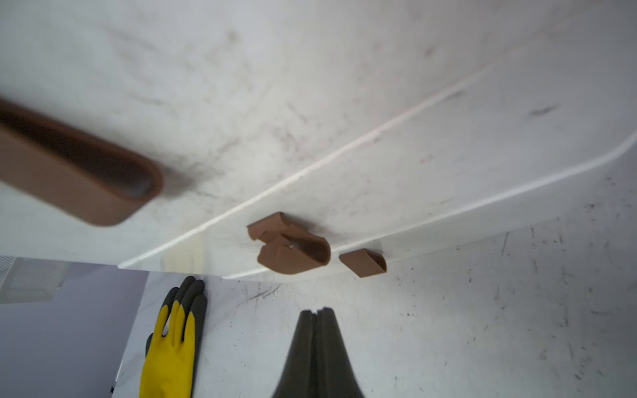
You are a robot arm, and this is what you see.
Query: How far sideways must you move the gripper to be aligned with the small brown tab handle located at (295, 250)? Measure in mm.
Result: Probably 11 mm to the left.
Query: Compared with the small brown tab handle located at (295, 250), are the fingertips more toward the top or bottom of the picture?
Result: The fingertips are nearer the bottom of the picture than the small brown tab handle located at (295, 250).
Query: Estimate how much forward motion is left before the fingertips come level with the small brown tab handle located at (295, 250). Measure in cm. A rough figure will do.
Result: The small brown tab handle located at (295, 250) is 3 cm ahead.
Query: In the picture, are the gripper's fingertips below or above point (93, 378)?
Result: The gripper's fingertips appear above point (93, 378) in the picture.
